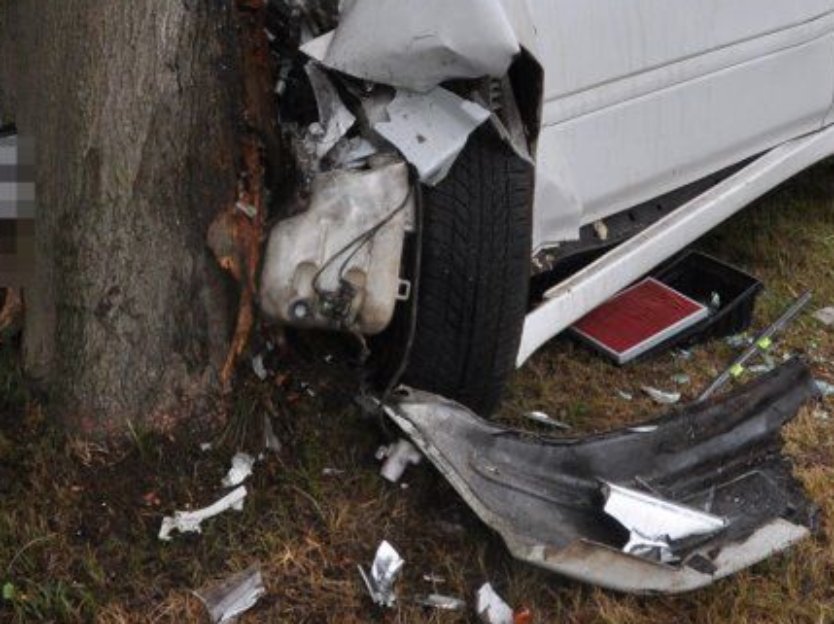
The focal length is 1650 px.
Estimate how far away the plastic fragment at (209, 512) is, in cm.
299.4
